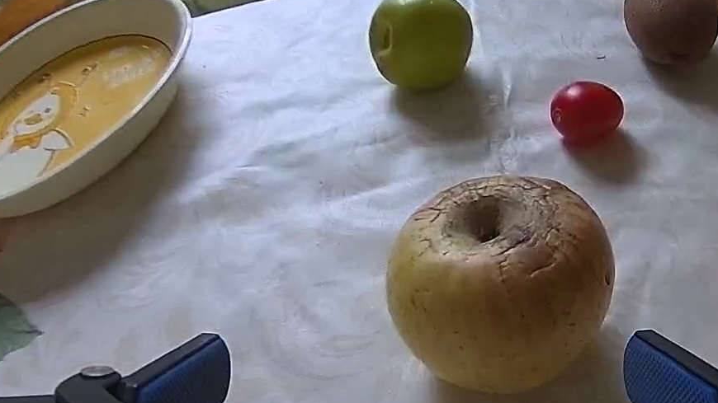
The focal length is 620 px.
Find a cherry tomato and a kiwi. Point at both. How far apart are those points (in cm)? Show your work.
Cherry tomato: at (583, 111), depth: about 26.2 cm
Kiwi: at (671, 11), depth: about 28.4 cm
Gap across the image: about 7.9 cm
Depth gap = 28.4 - 26.2 = 2.2 cm
Distance = sqrt(gap across the image^2 + depth gap^2) = sqrt(7.9^2 + 2.2^2) = 8.2 cm
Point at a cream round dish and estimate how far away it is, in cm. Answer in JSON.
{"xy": [61, 104], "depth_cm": 34.0}
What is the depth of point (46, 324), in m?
0.238
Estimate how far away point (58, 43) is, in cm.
37.4
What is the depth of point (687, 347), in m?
0.201
